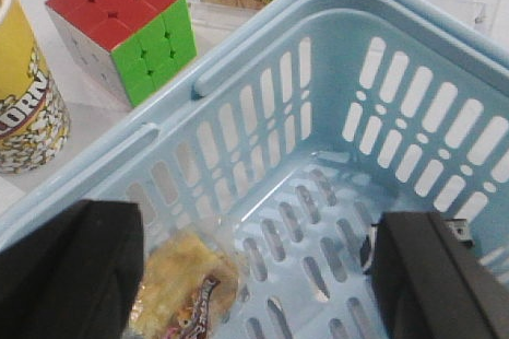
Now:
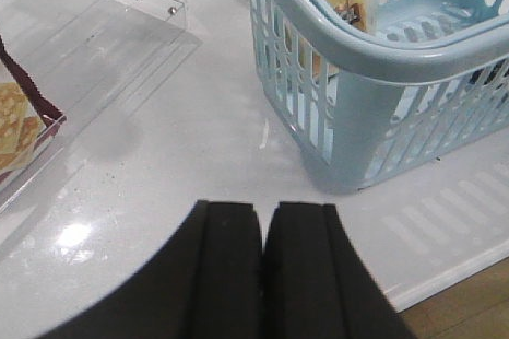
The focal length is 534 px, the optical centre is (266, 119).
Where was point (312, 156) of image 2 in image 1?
out of view
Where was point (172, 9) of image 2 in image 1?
out of view
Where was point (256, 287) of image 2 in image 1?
on the gripper
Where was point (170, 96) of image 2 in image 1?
out of view
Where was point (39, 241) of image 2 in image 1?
out of view
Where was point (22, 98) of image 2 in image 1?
out of view
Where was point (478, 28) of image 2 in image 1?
out of view
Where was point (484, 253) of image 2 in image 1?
out of view
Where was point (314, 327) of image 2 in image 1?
on the gripper
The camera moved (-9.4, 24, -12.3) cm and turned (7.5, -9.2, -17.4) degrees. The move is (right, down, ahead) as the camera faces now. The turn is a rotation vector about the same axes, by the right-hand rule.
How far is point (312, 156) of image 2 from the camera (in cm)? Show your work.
In image 1: out of view, so can't triangulate
Depth ~ 44.8 cm
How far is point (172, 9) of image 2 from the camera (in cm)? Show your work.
In image 1: out of view, so can't triangulate
Depth ~ 57.2 cm
